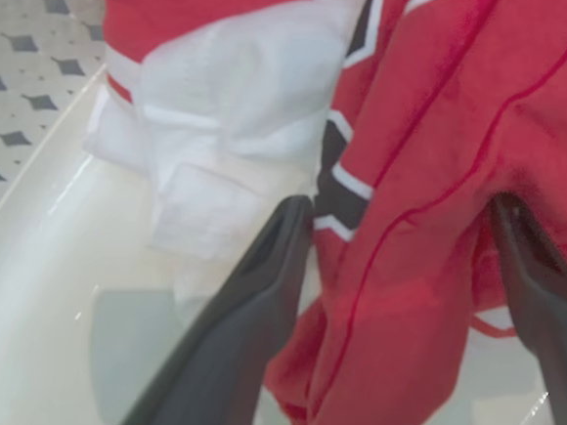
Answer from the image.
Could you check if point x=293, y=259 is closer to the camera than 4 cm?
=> No
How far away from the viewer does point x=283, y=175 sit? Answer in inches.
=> 5.2 in
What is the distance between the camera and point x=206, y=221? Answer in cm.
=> 14.2 cm
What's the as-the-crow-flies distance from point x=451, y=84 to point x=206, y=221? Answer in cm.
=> 8.3 cm
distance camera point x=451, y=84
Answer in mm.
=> 80 mm
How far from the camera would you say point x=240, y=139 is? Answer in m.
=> 0.128 m
